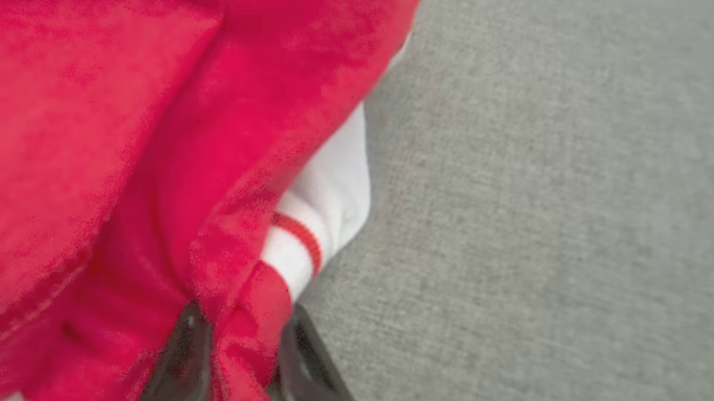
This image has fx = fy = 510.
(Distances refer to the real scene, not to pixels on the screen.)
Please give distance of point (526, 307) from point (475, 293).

10 mm.

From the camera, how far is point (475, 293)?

107 mm.

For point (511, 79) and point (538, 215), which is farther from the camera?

Point (511, 79).

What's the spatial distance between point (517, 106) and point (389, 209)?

54 mm.

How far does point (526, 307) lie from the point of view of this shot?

107 mm.

